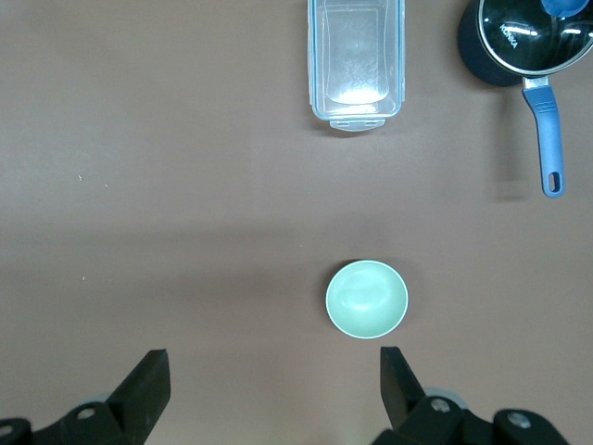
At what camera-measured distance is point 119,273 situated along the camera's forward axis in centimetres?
65.4

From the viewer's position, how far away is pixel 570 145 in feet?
1.965

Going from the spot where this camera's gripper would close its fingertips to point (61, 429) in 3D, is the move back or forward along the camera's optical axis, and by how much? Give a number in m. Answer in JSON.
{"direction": "back", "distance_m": 0.065}

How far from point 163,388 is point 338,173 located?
0.512 meters

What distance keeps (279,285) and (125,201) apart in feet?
1.024

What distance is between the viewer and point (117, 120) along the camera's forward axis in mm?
617

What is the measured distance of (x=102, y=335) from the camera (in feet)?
2.205

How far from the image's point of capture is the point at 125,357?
2.218ft

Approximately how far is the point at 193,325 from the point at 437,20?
0.678 metres

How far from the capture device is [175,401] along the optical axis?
681mm

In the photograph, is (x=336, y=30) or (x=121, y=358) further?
(x=121, y=358)

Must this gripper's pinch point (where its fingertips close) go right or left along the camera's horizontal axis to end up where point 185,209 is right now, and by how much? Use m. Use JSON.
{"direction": "left", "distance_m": 0.189}

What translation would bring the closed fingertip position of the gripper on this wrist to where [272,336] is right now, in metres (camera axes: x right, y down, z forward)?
(-0.037, 0.147, 0.497)

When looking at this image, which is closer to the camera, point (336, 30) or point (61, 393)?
point (336, 30)

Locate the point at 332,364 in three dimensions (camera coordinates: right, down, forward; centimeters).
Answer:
(6.2, 26.1, 66.2)

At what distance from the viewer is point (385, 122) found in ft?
1.994

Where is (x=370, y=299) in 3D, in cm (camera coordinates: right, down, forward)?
(12.7, 13.5, 63.8)

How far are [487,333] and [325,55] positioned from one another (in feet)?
1.831

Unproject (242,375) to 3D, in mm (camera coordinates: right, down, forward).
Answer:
(-106, 286, 672)

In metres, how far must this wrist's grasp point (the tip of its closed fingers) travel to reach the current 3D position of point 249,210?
0.482

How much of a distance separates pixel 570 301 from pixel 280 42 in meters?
0.677

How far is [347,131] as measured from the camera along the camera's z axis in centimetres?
60.0

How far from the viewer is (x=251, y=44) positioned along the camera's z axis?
59.1 cm

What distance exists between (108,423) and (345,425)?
2.215ft
